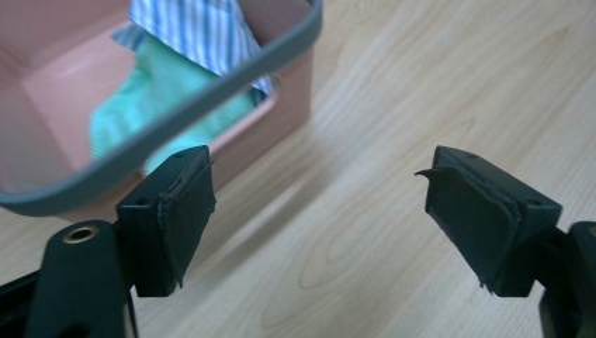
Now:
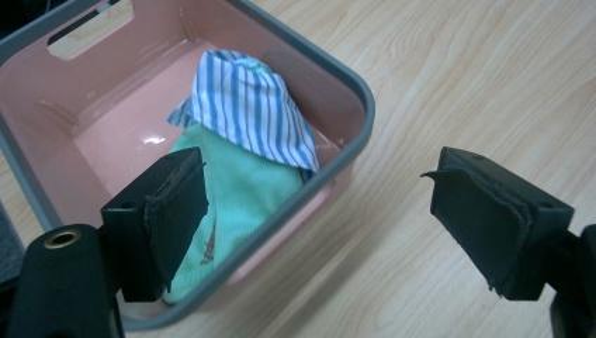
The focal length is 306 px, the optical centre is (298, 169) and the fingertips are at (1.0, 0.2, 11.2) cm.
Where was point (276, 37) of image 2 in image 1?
out of view
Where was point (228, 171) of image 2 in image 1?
[173, 88]
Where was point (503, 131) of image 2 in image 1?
[470, 74]
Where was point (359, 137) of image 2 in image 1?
[305, 21]
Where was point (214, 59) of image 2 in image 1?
out of view
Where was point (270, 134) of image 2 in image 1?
[220, 51]
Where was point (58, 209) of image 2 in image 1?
out of view
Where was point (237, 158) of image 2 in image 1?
[183, 74]
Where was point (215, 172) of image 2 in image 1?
[159, 91]
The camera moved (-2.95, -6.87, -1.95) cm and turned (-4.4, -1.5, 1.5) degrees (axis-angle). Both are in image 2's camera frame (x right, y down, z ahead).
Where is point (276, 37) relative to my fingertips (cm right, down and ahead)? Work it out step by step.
In image 1: out of view, so can't triangulate
Depth ≈ 23.0 cm
Right of the camera = (x - centre x) × depth / focal length = (276 - 298) × 23.0 / 306 = -1.7 cm
Down from the camera = (y - centre y) × depth / focal length = (37 - 169) × 23.0 / 306 = -9.9 cm
From the fingertips = (right, down, depth) - fingertips = (-1.7, -9.9, 23.0) - (1.0, 0.2, 11.2) = (-2.7, -10.1, 11.8) cm
Is that point where the fingertips would close? no
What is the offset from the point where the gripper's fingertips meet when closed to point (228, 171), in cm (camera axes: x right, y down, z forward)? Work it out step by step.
In image 1: (173, 88)
Lens distortion: small
Corrected for the turn = (173, 88) rotated by (4.4, 1.5, -1.5) degrees = (177, 67)
Shift in y = 67 - 171 = -104 px
Pixels from centre = 67 - 169 = -102 px
Depth = (focal length × move down - pixels from centre × move ahead) / shift = (306 × (-6.87) - (-102) × (-1.95)) / (-104) = (-2102.22 - 198.9) / (-104) = -2301.12 / (-104) = 22.1 cm
Right of the camera = (x - centre x) × depth / focal length = (228 - 298) × 22.1 / 306 = -5.1 cm
Down from the camera = (y - centre y) × depth / focal length = (171 - 169) × 22.1 / 306 = 0.1 cm
From the fingertips = (right, down, depth) - fingertips = (-5.1, 0.1, 22.1) - (1.0, 0.2, 11.2) = (-6.1, -0.1, 10.9) cm
Is that point where the fingertips would close? no
